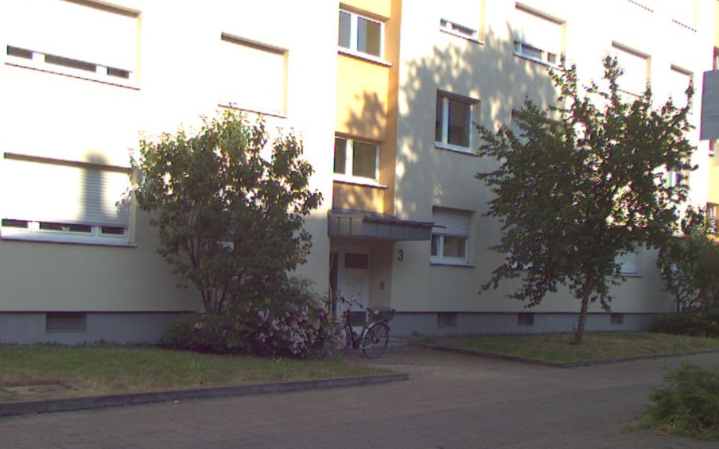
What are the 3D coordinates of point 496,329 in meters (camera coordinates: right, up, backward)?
(3.57, -2.70, -21.64)

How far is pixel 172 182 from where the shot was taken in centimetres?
1251

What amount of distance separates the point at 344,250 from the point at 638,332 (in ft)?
32.0

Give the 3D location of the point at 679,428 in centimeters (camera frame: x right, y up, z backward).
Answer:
(339, -213, -901)

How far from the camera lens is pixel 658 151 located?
16.8m

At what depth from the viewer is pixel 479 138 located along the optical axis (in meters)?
21.2

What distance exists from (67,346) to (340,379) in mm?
4756

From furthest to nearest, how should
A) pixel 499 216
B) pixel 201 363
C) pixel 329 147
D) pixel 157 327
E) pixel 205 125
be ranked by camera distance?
pixel 499 216 > pixel 329 147 > pixel 157 327 > pixel 205 125 > pixel 201 363

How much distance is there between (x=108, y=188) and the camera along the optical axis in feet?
45.0

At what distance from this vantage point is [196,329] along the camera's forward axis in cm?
1294

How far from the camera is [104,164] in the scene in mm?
13660

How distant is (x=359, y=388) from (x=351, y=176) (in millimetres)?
8429

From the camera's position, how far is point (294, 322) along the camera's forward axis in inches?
503

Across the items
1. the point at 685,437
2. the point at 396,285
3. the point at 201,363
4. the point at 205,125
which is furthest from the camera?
the point at 396,285

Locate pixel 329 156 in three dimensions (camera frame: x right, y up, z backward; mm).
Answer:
(-674, 1391, -17318)

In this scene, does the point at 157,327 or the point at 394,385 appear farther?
the point at 157,327

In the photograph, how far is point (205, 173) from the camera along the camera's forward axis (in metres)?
12.4

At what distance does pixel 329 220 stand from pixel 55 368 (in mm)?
8432

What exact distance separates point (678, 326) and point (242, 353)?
18.0 meters

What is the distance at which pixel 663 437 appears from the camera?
27.8 ft

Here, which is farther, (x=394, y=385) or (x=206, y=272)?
(x=206, y=272)

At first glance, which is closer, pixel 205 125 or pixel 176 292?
pixel 205 125

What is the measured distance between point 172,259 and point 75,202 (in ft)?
6.81
